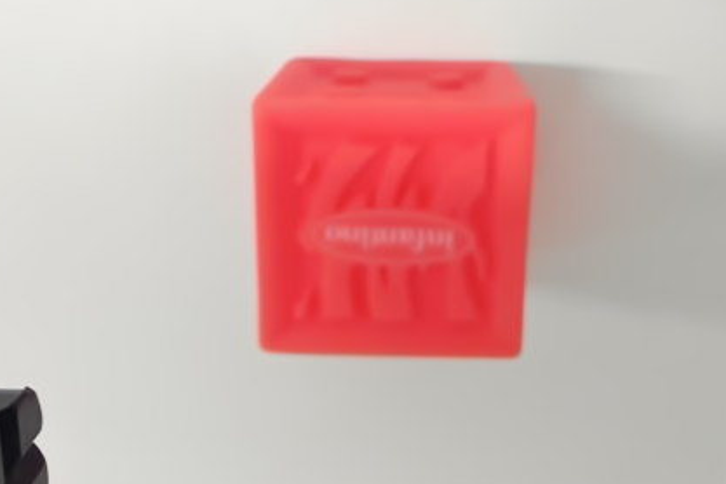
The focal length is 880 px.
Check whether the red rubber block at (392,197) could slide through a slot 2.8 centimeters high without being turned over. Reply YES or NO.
NO
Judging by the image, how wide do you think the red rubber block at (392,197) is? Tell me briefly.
Around 5.3 centimeters across.
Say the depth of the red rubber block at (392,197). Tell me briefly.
17.1 centimeters or so.
